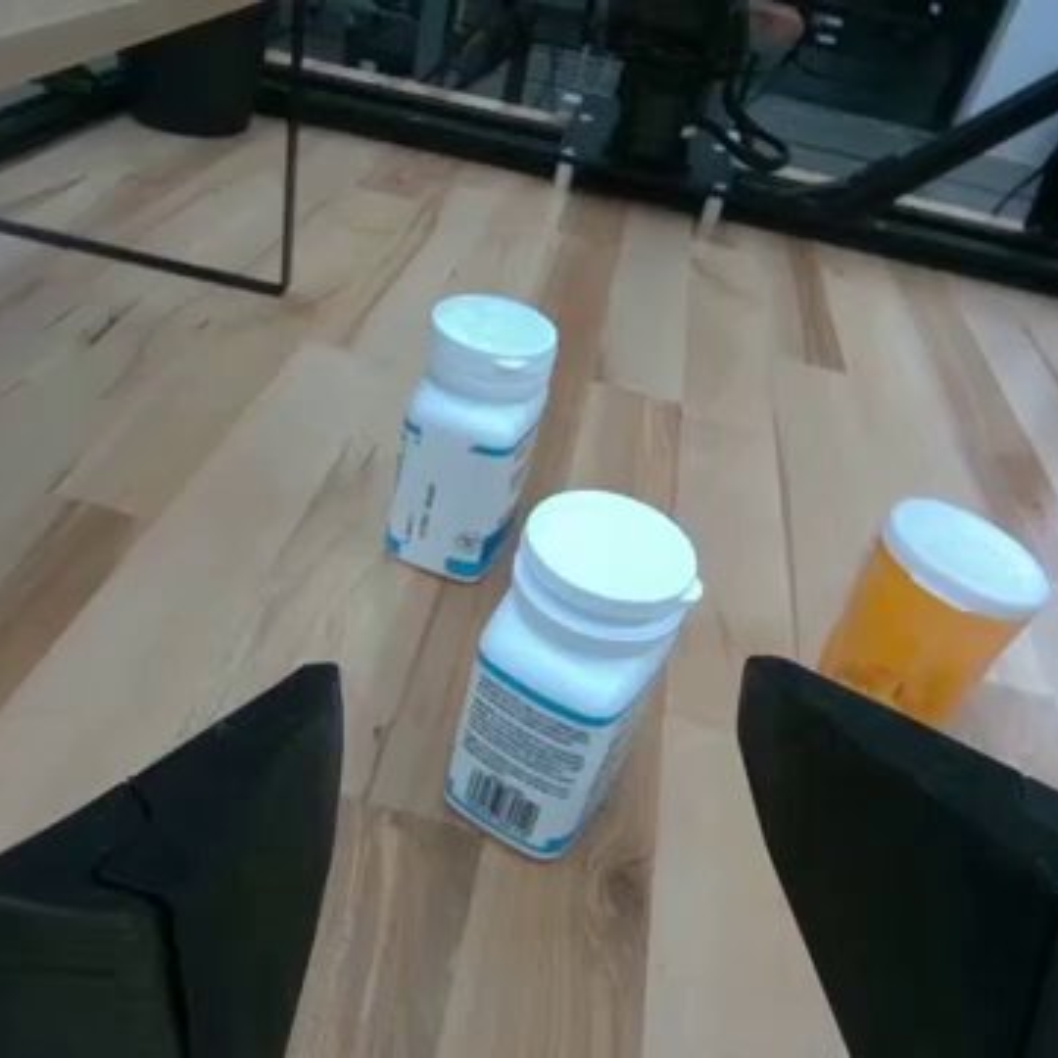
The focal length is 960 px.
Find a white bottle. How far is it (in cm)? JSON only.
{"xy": [603, 592], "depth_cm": 19.8}
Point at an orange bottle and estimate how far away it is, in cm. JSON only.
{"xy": [950, 589], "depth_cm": 24.8}
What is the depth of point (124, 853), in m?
0.063
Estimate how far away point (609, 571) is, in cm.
20.3
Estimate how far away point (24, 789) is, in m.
0.234
